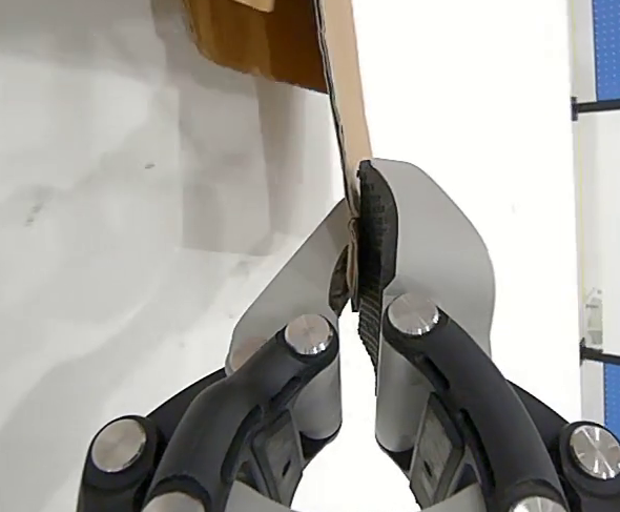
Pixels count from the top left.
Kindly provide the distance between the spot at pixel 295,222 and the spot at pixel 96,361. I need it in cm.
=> 7.6
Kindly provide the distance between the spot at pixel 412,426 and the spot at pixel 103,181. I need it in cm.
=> 9.7
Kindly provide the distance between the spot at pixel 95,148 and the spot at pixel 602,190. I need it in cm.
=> 289.8
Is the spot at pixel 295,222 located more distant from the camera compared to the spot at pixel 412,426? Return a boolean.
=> True
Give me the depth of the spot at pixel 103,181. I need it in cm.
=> 13.7
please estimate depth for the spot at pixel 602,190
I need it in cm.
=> 254.2
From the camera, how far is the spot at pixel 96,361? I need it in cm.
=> 14.1
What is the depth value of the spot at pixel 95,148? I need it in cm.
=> 13.4
